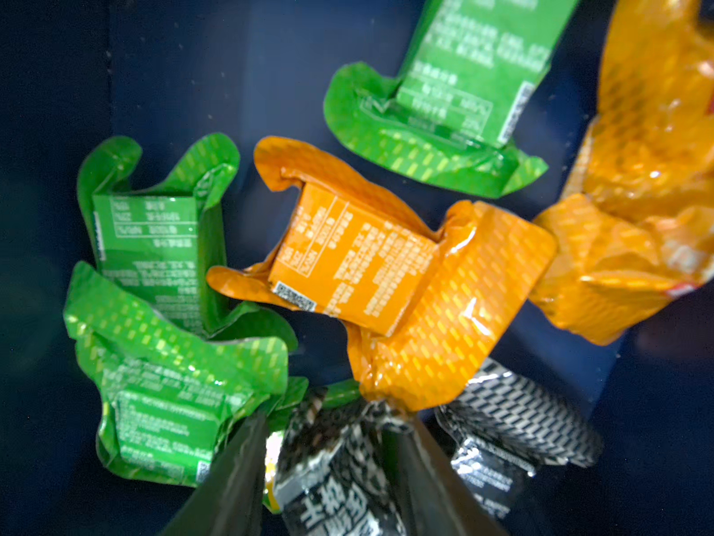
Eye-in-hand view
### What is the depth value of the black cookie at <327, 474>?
Roughly 7.9 centimetres.

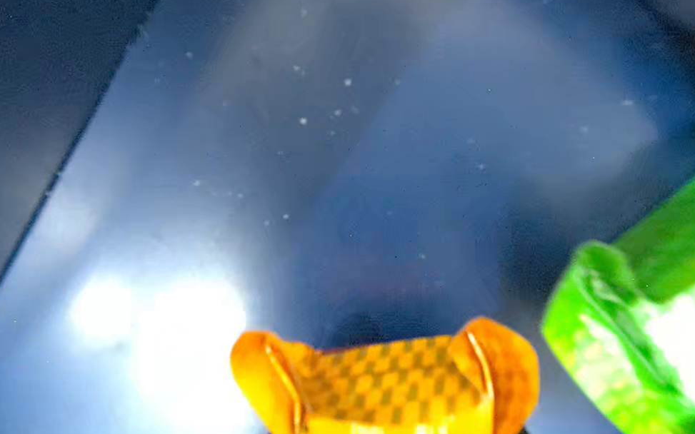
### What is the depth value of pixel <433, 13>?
Roughly 8.3 centimetres.

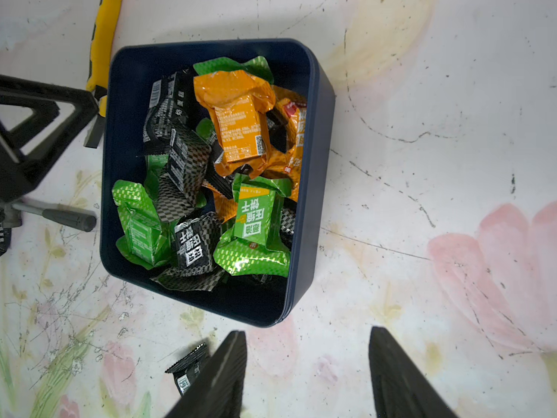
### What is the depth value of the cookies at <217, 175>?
Roughly 22.3 centimetres.

